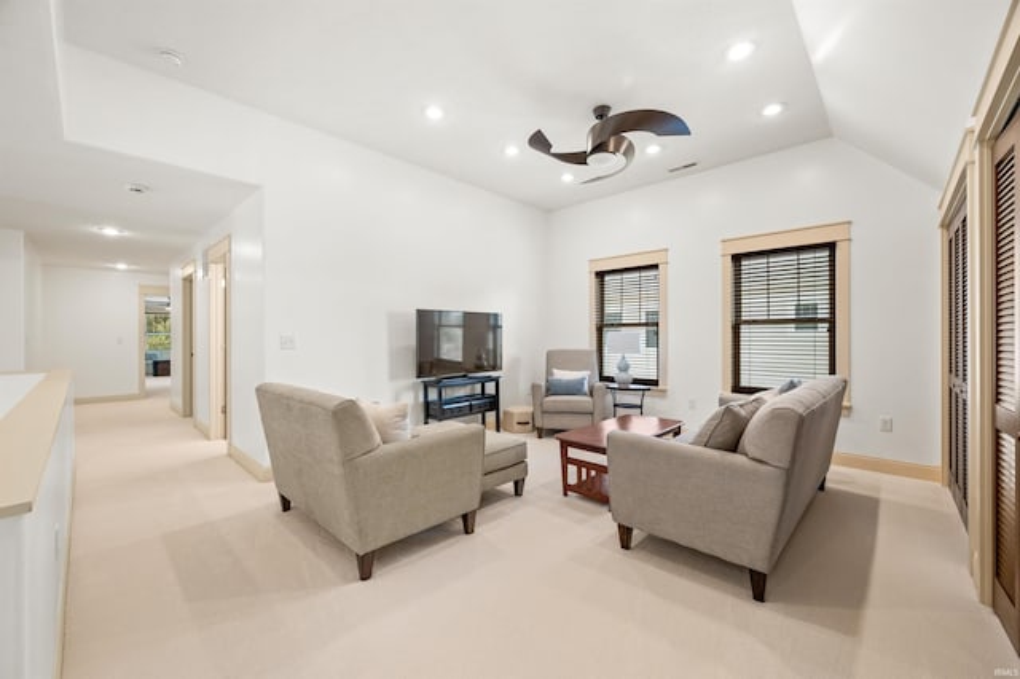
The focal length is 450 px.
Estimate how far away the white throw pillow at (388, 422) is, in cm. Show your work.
Endpoints: (359, 404), (408, 404)
True span ≈ 27.5 cm
Span in the image = 408 − 359 = 49 px
Distance = focal length × true span ÷ span in the image = 450 × 27.5 ÷ 49 = 252.6 cm
